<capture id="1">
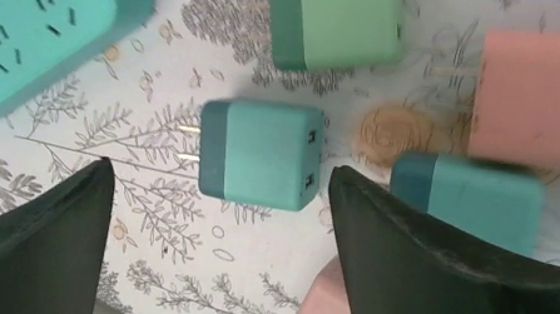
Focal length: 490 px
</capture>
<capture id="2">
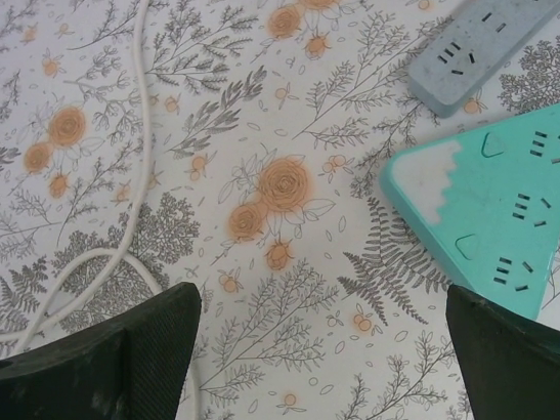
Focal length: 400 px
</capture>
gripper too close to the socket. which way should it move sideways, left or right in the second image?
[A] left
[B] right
A
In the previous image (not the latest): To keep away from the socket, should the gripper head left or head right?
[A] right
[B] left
A
